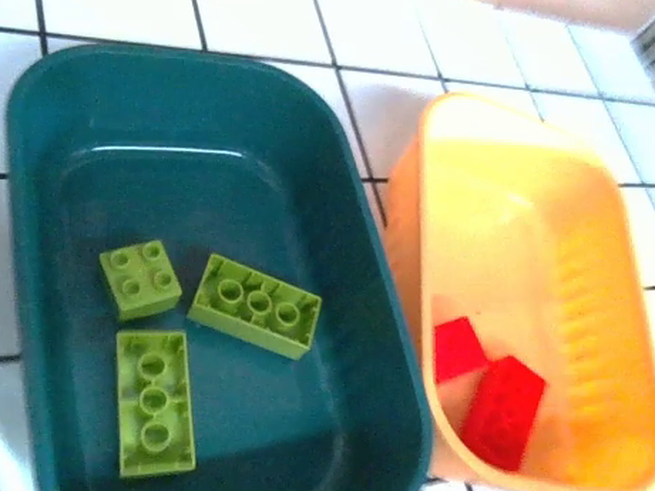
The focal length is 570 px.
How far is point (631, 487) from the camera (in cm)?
29.4
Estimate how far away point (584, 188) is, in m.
0.396
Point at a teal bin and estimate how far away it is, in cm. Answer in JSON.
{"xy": [204, 152], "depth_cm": 33.5}
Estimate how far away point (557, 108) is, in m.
0.509
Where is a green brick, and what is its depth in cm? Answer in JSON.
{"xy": [154, 380], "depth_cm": 25.8}
